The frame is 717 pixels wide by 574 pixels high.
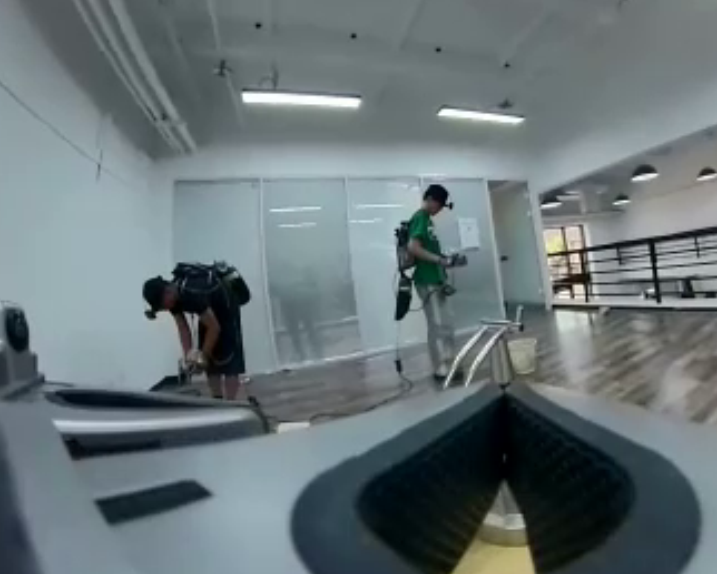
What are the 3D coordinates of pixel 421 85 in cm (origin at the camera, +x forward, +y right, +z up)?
(426.8, 73.1, 286.9)

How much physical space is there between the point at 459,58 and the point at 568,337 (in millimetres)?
3933

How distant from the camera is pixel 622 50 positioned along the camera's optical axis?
8.762 ft

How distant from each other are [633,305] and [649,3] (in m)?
4.015

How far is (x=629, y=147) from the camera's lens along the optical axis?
10.011 feet

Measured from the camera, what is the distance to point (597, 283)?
452.5 centimetres

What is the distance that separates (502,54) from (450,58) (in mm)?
715

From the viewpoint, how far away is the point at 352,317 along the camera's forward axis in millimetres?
4692

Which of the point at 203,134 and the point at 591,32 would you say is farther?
the point at 203,134

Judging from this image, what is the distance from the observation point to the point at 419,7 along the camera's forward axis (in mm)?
2871

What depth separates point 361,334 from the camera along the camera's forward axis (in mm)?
4708

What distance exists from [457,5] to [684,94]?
2865 mm

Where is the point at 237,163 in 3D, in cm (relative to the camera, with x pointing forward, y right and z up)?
(449.2, -167.3, 154.1)

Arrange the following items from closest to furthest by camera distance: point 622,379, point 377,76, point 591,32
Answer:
1. point 622,379
2. point 591,32
3. point 377,76

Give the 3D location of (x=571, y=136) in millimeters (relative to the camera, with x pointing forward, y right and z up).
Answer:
(4023, 3111, 2287)

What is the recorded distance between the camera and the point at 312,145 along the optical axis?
4613 millimetres

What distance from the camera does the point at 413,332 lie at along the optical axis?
15.747 ft

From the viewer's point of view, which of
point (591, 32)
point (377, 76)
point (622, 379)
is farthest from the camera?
point (377, 76)

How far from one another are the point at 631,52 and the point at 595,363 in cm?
392.9

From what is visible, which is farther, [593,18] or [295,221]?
[295,221]

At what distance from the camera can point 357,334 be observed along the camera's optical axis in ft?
15.410

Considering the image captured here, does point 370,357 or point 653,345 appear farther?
point 370,357

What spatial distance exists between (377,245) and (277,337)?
1761mm
